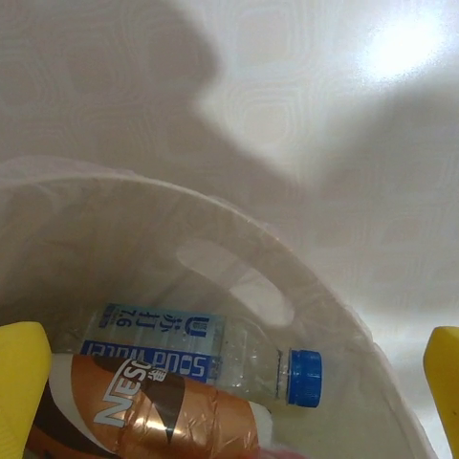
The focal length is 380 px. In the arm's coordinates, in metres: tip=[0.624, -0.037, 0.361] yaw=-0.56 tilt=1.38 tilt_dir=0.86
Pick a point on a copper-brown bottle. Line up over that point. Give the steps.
Copper-brown bottle: at (149, 411)
Where the gripper would land: (87, 440)
Offset right in the picture ≈ 0.018 m
Offset up in the picture ≈ 0.013 m
Picture right, in the arm's axes = (cos(yaw), sin(yaw)) = (cos(-0.56), sin(-0.56)) = (0.847, -0.531)
Picture up, in the arm's axes = (-sin(yaw), cos(yaw)) = (0.531, 0.847)
Move = offset right · picture right + offset up · picture up = 0.018 · (0.847, -0.531) + 0.013 · (0.531, 0.847) = (0.022, 0.001) m
Goal = tip + move = (0.624, -0.037) + (0.022, 0.001) = (0.646, -0.036) m
Distance to move = √(0.022² + 0.001²) = 0.022 m
Lined up before the move (within 0.02 m)? 0.022 ≥ 0.02, so no
